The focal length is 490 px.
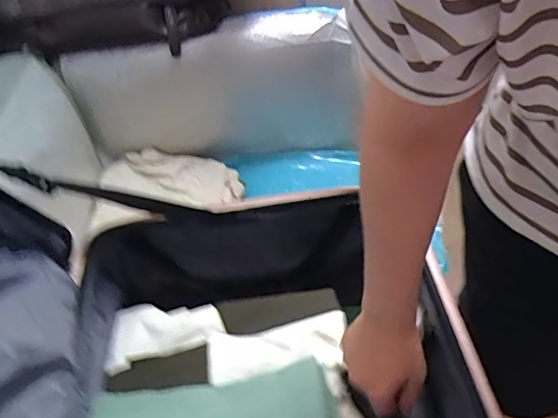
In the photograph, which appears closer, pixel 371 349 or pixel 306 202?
pixel 371 349

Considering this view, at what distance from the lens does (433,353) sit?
57.1 cm

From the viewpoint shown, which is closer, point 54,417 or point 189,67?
point 54,417

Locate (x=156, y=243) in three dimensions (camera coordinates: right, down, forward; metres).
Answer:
(-0.157, 0.043, 0.644)

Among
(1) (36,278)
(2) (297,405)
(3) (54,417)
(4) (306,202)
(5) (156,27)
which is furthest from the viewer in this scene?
(5) (156,27)

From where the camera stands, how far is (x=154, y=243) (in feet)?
2.12

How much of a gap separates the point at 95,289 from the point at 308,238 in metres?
0.28

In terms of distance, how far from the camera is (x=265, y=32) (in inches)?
32.79

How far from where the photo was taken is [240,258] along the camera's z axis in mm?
676

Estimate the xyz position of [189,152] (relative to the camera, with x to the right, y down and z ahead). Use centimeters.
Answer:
(-17.2, -11.0, 94.5)

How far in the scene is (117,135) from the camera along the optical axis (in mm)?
898

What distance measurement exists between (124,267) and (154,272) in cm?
4.4

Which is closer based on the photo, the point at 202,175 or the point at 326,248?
the point at 326,248

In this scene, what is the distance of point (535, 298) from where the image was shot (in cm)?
57.9

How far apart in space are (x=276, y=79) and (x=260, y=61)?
0.05 metres

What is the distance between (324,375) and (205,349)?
0.15 meters

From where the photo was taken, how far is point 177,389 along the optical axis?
57.4cm

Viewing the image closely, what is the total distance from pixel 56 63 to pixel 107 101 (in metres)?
0.10

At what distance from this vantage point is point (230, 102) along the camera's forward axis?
2.960 feet

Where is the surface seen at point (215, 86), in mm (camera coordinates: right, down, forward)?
(-115, -224, 878)

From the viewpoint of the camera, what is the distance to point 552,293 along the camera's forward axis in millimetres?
572

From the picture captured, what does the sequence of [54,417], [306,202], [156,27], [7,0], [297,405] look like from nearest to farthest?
[54,417] < [297,405] < [306,202] < [7,0] < [156,27]

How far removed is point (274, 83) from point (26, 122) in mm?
411
